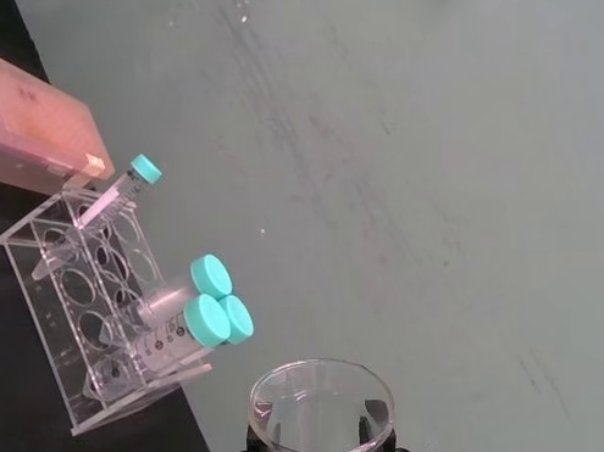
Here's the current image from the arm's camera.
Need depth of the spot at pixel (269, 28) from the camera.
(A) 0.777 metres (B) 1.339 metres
A
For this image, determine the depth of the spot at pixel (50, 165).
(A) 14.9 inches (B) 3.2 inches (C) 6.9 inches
A
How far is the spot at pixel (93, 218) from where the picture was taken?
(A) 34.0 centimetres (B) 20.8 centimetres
A
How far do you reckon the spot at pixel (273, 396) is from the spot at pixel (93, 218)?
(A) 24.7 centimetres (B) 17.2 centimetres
A
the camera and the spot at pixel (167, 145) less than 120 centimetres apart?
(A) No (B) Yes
B
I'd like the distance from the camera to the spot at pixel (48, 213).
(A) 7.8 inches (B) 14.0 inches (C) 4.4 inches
B
